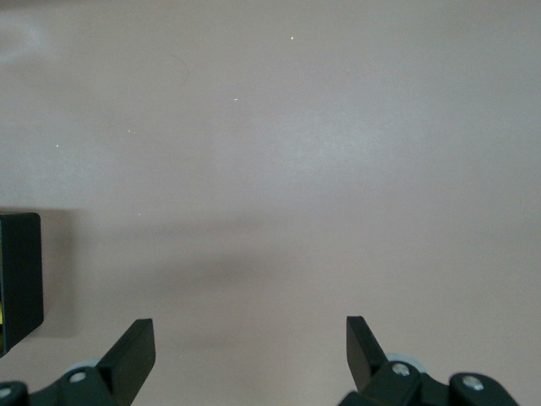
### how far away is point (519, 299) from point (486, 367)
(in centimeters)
It's about 14.6 cm.

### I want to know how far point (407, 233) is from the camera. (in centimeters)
I'd say 60.5 cm.

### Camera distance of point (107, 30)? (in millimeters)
It's about 586 mm away.

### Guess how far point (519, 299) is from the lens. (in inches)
24.0 in or so.

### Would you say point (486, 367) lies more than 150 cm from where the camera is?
Nope

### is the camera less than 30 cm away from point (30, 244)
Nope

